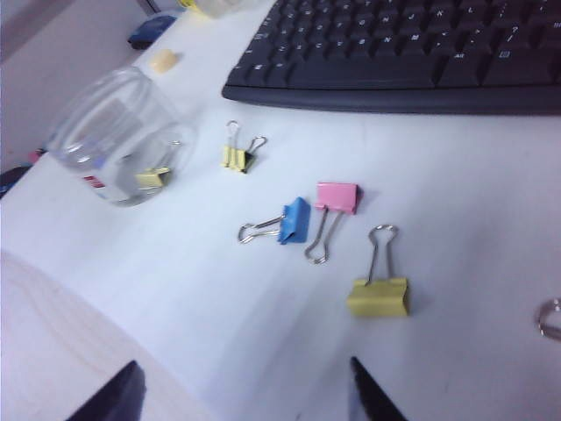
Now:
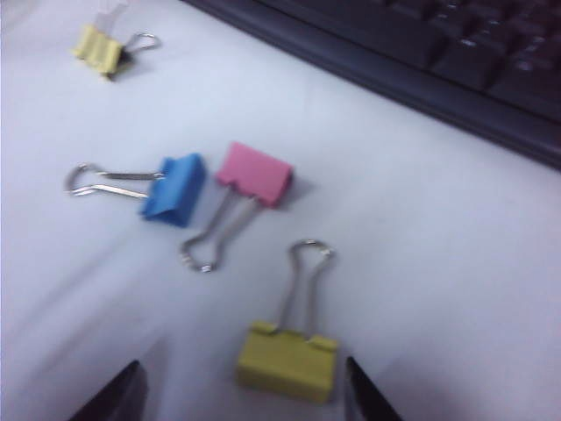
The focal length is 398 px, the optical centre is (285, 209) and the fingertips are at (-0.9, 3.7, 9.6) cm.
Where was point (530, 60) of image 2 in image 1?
[509, 48]
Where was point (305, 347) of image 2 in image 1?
[387, 285]
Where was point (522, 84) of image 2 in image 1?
[508, 67]
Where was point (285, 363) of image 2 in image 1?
[375, 296]
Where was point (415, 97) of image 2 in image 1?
[435, 107]
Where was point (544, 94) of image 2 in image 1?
[525, 68]
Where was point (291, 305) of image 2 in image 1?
[375, 265]
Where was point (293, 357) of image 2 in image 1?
[380, 293]
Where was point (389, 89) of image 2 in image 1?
[415, 108]
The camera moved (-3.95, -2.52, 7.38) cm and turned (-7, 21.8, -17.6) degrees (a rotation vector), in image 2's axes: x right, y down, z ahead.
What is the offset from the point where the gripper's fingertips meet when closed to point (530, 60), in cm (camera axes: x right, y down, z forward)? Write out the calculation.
In image 1: (509, 48)
Lens distortion: small
With the camera's turn undone = (509, 48) rotated by (7, -21.8, 17.6) degrees = (385, 64)
Parallax in x = 385 - 530 = -145 px
Pixels from centre = 385 - 285 = 100 px
Depth = (focal length × move right - pixels from centre × move ahead) / parallax = (398 × (-3.95) - 100 × 7.38) / (-145) = (-1572.1 - 738) / (-145) = -2310.1 / (-145) = 15.9 cm
Right of the camera = (x - centre x) × depth / focal length = (530 - 285) × 15.9 / 398 = 9.8 cm
Down from the camera = (y - centre y) × depth / focal length = (60 - 209) × 15.9 / 398 = -6.0 cm
From the fingertips = (right, down, depth) - fingertips = (9.8, -6.0, 15.9) - (-0.9, 3.7, 9.6) = (10.7, -9.7, 6.3) cm
Between the fingers? no
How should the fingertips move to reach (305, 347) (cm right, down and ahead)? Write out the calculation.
In image 1: (387, 285)
Lens distortion: small
With the camera's turn undone = (387, 285) rotated by (7, -21.8, 17.6) degrees = (215, 238)
Parallax in y = 238 - 347 = -109 px
Pixels from centre = 238 - 209 = 29 px
Depth = (focal length × move down - pixels from centre × move ahead) / parallax = (398 × (-2.52) - 29 × 7.38) / (-109) = (-1002.96 - 214.02) / (-109) = -1216.98 / (-109) = 11.2 cm
Right of the camera = (x - centre x) × depth / focal length = (305 - 285) × 11.2 / 398 = 0.6 cm
Down from the camera = (y - centre y) × depth / focal length = (347 - 209) × 11.2 / 398 = 3.9 cm
From the fingertips = (right, down, depth) - fingertips = (0.6, 3.9, 11.2) - (-0.9, 3.7, 9.6) = (1.5, 0.2, 1.6) cm
Between the fingers? maybe
